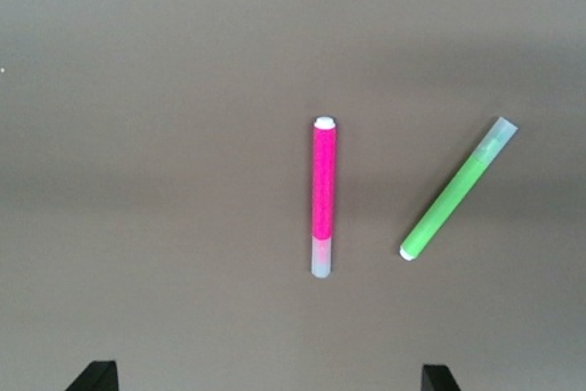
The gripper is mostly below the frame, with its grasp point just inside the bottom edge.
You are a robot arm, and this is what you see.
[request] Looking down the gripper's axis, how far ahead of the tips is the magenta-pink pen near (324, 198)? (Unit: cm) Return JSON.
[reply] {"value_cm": 23.3}
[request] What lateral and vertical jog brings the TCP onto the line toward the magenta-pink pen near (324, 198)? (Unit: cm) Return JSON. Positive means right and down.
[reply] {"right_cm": 2.4, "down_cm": -2.6}
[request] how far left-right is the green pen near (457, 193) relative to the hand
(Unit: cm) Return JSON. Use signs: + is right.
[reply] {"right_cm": 12.4}
